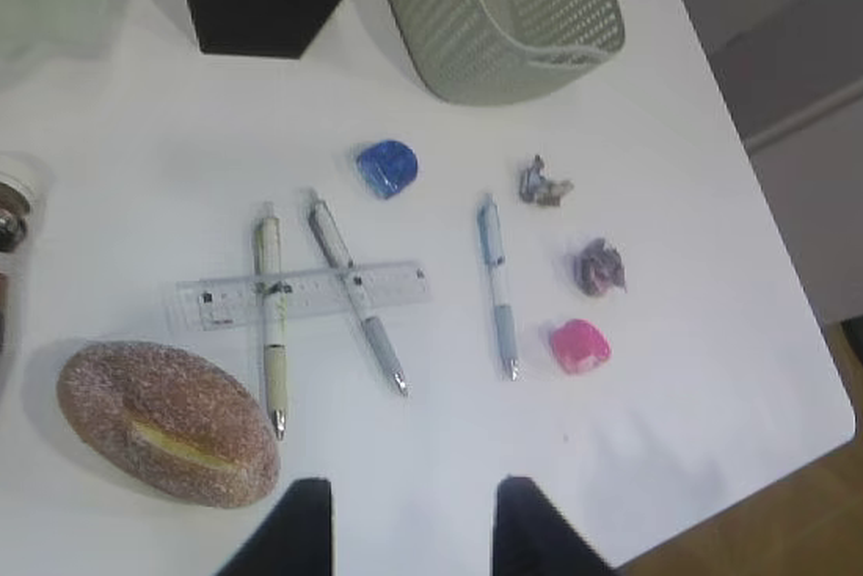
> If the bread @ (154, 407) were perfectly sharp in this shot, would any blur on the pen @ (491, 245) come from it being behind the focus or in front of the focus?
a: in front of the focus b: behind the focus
b
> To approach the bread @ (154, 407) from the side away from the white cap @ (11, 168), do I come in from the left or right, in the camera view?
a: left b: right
b
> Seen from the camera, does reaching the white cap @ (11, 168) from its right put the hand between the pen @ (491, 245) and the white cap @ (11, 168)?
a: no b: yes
b
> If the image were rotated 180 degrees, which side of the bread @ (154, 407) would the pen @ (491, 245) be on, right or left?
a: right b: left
b
